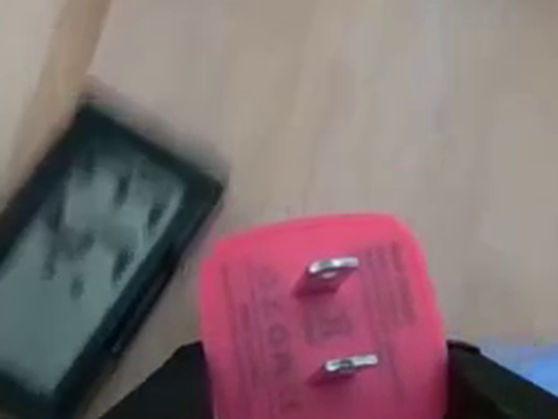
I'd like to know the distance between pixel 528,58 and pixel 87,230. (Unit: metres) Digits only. 0.114
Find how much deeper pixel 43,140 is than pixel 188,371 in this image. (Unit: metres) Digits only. 0.066
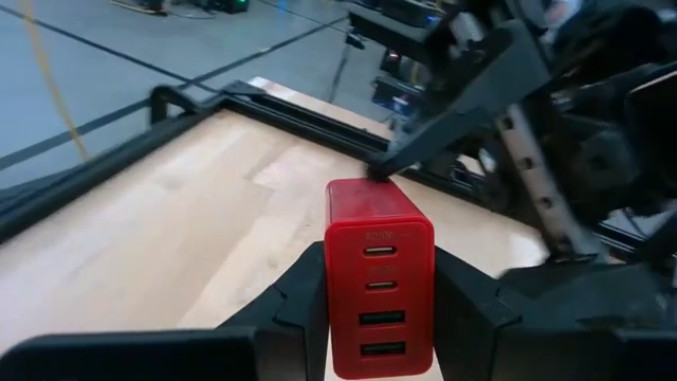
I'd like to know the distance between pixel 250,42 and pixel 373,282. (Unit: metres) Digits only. 3.894
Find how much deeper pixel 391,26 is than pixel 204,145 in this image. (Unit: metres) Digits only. 0.434
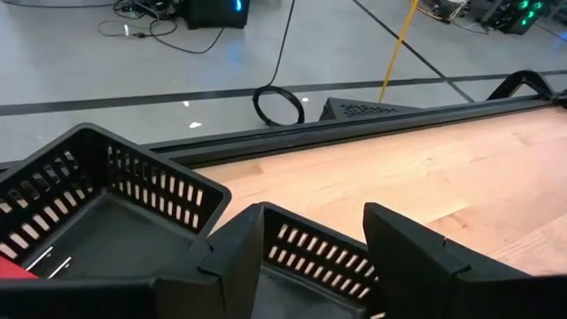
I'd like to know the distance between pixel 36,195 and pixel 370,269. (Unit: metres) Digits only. 0.211
